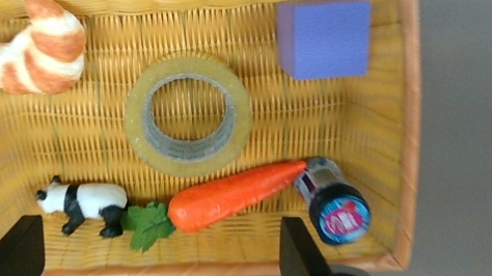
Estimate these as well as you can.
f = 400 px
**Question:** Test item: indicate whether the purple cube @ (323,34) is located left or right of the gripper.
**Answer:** Right

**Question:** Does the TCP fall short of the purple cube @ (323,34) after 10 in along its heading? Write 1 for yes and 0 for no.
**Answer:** 0

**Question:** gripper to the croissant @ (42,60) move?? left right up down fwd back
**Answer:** Left by 4.5 in / up by 2.8 in / forward by 7.3 in

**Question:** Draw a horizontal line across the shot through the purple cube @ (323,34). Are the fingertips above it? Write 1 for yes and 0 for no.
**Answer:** 0

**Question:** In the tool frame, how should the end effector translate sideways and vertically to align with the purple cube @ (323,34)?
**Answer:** Right by 4.7 in / up by 3.6 in

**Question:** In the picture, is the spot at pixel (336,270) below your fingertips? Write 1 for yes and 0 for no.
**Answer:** 1

